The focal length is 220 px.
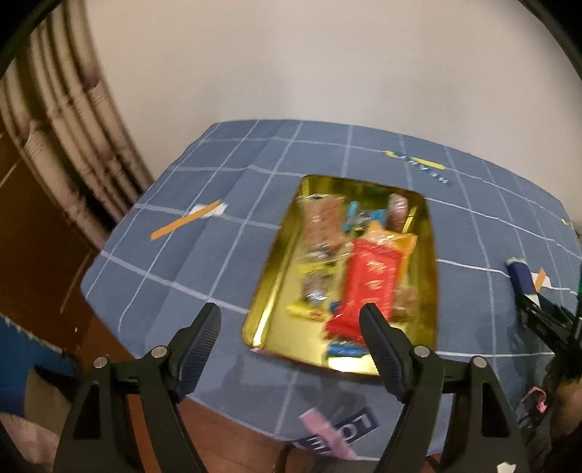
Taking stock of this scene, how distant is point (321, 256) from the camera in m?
0.22

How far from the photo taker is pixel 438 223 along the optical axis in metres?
0.29

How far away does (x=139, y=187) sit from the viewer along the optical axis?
2.799 ft

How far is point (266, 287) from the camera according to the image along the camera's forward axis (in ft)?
0.75

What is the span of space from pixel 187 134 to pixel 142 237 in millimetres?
499

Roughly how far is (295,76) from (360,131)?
20.9 cm

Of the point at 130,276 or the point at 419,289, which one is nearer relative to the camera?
the point at 419,289

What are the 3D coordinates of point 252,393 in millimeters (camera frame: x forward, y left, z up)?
(192, 38, -149)

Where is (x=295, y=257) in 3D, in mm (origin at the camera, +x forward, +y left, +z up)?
(279, -7, -12)

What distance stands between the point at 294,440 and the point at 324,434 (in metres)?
0.03

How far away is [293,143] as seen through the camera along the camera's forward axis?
1.481ft

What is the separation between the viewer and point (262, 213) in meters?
0.33

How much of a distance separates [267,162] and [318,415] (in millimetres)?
413

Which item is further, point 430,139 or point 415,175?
point 430,139

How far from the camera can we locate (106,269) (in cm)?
30.1

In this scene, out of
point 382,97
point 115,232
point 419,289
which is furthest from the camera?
point 382,97

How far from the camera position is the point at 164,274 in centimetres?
28.5
